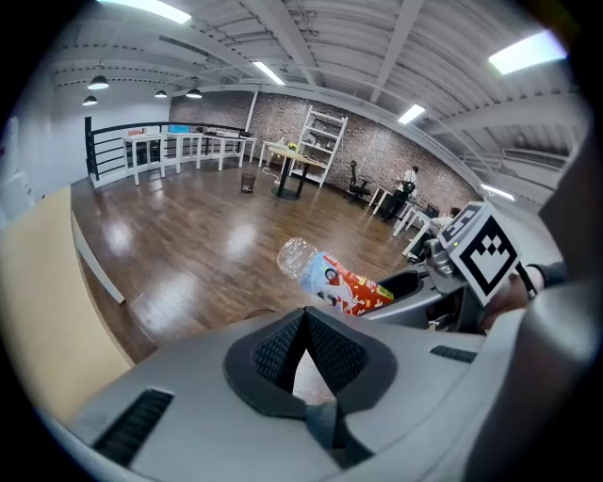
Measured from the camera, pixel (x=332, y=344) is 0.070 metres away.
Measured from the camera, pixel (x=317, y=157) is 3.837 metres away.
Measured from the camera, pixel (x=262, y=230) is 1.541 metres away.
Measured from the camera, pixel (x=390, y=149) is 3.375 metres away.
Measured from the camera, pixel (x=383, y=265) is 1.767 metres away.
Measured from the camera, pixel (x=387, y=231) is 2.919 metres away.
